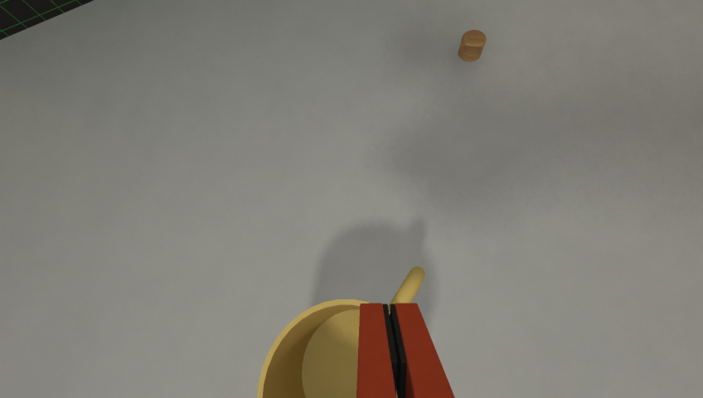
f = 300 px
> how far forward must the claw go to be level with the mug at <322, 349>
99mm
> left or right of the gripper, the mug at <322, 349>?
Left
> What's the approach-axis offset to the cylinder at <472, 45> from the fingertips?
251mm
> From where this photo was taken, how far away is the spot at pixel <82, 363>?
245mm
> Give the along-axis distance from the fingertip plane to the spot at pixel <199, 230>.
173mm
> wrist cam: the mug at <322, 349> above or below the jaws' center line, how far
Down by 104mm
